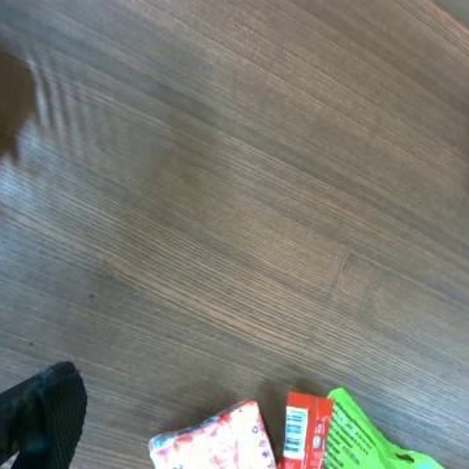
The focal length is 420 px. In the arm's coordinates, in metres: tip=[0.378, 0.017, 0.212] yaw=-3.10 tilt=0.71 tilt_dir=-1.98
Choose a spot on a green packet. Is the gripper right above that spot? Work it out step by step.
Green packet: pixel (357, 448)
Spot straight below the gripper: (187, 330)
Gap right in the picture ≈ 0.125 m
Gap up in the picture ≈ -0.087 m
Picture right, in the arm's axes = (cos(yaw), sin(yaw)) = (cos(-3.10), sin(-3.10)) = (-0.999, -0.042)
Picture up, in the arm's axes = (-sin(yaw), cos(yaw)) = (0.042, -0.999)
Move = gap right · picture right + gap up · picture up = 0.125 · (-0.999, -0.042) + (-0.087) · (0.042, -0.999) = (-0.129, 0.082) m
New position = tip + move = (0.378, 0.017) + (-0.129, 0.082) = (0.249, 0.099) m
Length of the move = √((-0.129)² + 0.082²) = 0.153 m
Lined up (within 0.02 m)? 0.153 ≥ 0.02, so no
